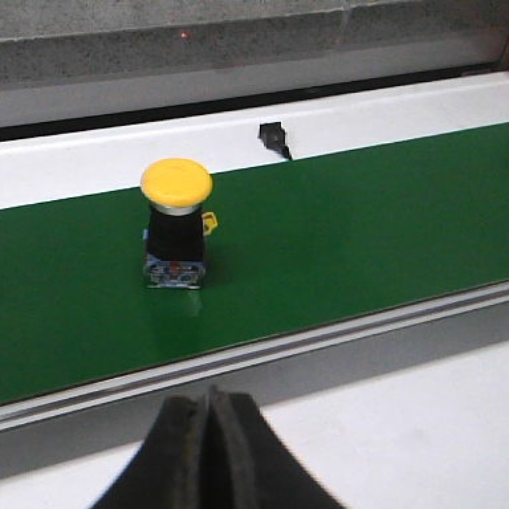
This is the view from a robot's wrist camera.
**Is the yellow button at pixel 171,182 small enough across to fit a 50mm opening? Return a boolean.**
True

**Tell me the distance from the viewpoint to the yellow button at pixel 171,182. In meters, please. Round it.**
0.34m.

